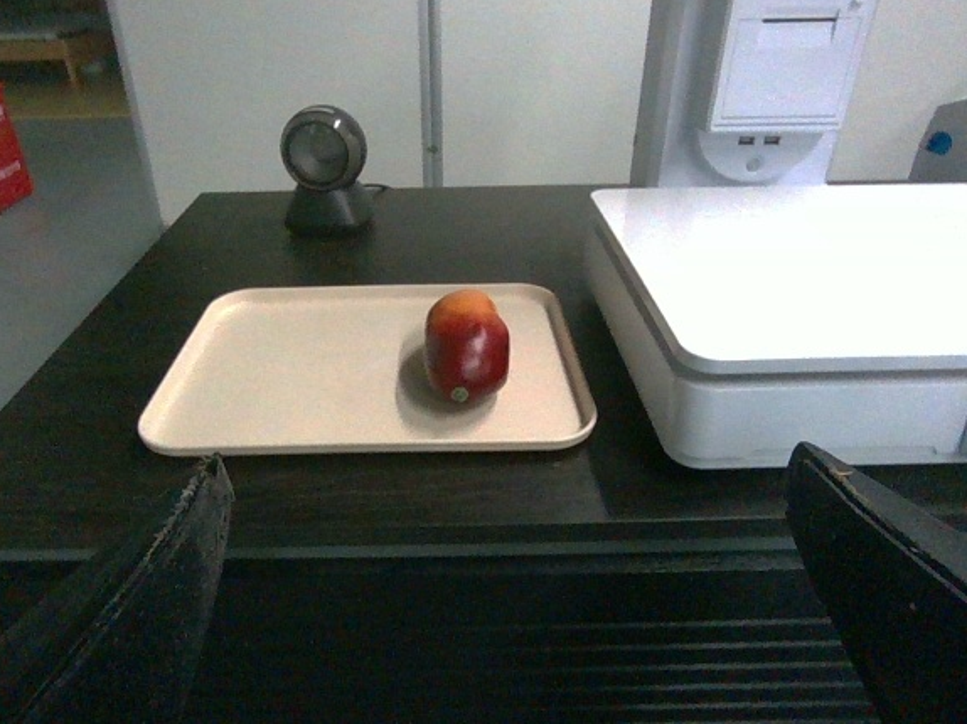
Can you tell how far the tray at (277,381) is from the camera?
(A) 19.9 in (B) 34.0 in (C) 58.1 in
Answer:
(A) 19.9 in
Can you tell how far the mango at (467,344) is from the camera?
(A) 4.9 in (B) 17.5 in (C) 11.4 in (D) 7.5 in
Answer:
(B) 17.5 in
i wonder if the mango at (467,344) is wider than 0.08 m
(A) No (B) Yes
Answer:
(A) No
